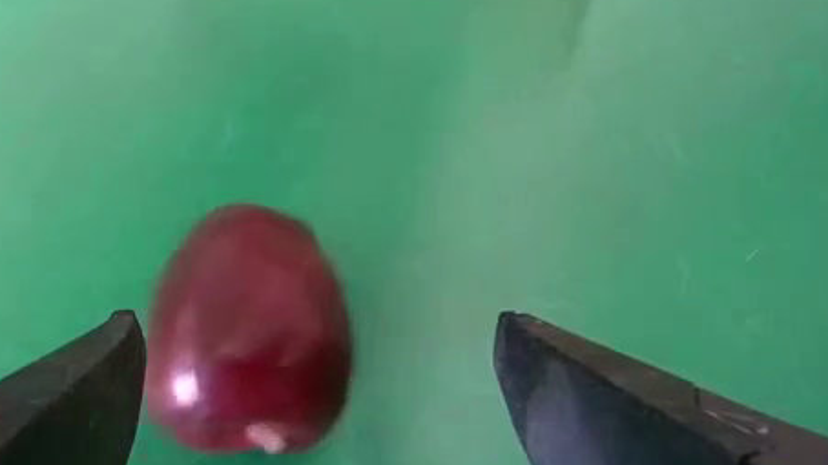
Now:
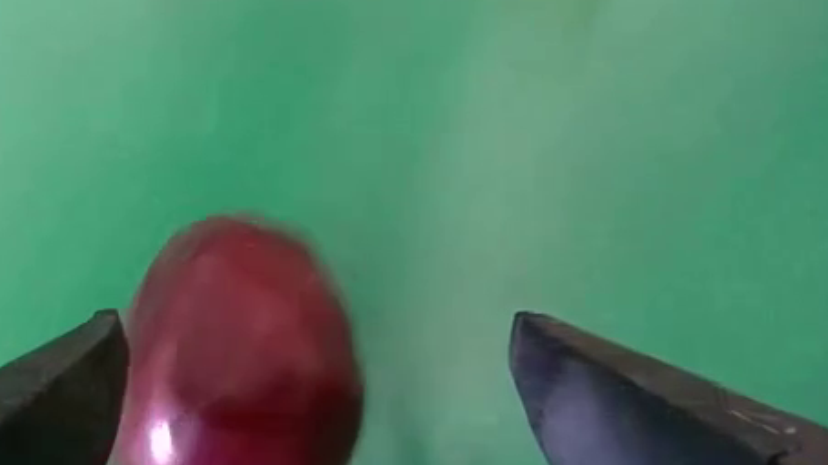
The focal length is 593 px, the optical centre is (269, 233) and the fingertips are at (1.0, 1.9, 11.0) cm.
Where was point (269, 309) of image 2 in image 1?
[276, 280]
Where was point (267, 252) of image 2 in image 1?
[276, 234]
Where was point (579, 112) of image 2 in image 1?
[560, 125]
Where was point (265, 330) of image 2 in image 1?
[272, 298]
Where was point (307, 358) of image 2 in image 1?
[308, 320]
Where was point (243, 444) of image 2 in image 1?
[252, 388]
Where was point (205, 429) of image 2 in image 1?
[219, 374]
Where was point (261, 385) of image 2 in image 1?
[269, 341]
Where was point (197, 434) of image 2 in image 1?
[213, 378]
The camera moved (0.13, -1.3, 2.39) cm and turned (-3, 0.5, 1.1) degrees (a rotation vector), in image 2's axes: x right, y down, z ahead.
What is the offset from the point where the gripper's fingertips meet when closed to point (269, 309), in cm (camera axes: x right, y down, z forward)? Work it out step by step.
Same point in image 1: (276, 280)
Lens distortion: small
Corrected for the turn = (276, 280) rotated by (3, -0.5, -1.1) degrees = (271, 249)
Shift in y = 249 - 309 = -60 px
Pixels from centre = 249 - 233 = 16 px
Depth = (focal length * move down - pixels from centre * move ahead) / shift = (593 * (-1.3) - 16 * 2.39) / (-60) = (-770.9 - 38.24) / (-60) = -809.14 / (-60) = 13.5 cm
Right of the camera = (x - centre x) * depth / focal length = (269 - 269) * 13.5 / 593 = 0.0 cm
Down from the camera = (y - centre y) * depth / focal length = (309 - 233) * 13.5 / 593 = 1.7 cm
Offset = (right, down, depth) - fingertips = (0.0, 1.7, 13.5) - (1.0, 1.9, 11.0) = (-1.0, -0.2, 2.5) cm
Between the fingers? no
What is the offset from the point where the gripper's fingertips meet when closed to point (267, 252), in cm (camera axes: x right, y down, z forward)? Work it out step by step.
Same point in image 1: (276, 234)
Lens distortion: small
Corrected for the turn = (276, 234) rotated by (3, -0.5, -1.1) degrees = (271, 203)
Shift in y = 203 - 252 = -49 px
Pixels from centre = 203 - 233 = -30 px
Depth = (focal length * move down - pixels from centre * move ahead) / shift = (593 * (-1.3) - (-30) * 2.39) / (-49) = (-770.9 - (-71.7)) / (-49) = -699.2 / (-49) = 14.3 cm
Right of the camera = (x - centre x) * depth / focal length = (267 - 269) * 14.3 / 593 = 0.0 cm
Down from the camera = (y - centre y) * depth / focal length = (252 - 233) * 14.3 / 593 = 0.5 cm
Offset = (right, down, depth) - fingertips = (0.0, 0.5, 14.3) - (1.0, 1.9, 11.0) = (-1.0, -1.4, 3.3) cm
Between the fingers? no
